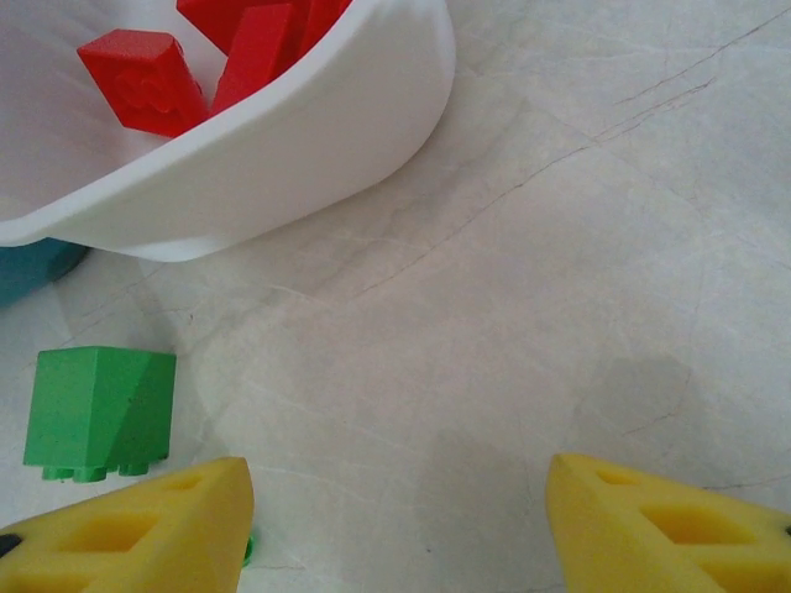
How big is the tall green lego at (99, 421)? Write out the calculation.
Actual span ≈ 4.2 cm
Endpoints: (93, 481), (107, 347)
Span in pixels = √((107 − 93)² + (481 − 347)²) = 135 px
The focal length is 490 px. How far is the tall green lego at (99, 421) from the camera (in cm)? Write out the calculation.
Depth = focal length × actual span / span in pixels = 490 × 4.2 / 135 = 15.2 cm
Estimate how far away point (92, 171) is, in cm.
18.8
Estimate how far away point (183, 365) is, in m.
0.181
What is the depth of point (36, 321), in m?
0.225
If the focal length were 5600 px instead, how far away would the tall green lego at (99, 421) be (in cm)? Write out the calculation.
Depth = focal length × actual span / span in pixels = 5600 × 4.2 / 135 = 174.2 cm
